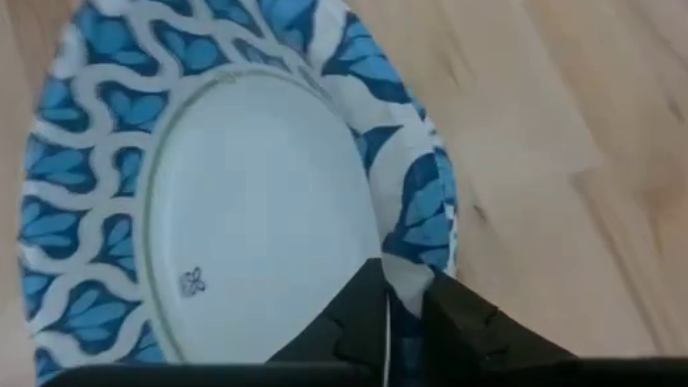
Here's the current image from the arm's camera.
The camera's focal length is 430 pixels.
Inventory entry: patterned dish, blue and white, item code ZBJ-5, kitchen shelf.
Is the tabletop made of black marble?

No, the surface looks like light wood.

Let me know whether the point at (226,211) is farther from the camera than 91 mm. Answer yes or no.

Yes.

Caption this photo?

Gripper at the rim of a patterned dish

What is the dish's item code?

ZBJ-5

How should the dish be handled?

Grip the rim gently and keep it steady

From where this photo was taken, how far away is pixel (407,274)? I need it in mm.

90

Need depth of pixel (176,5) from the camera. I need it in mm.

145

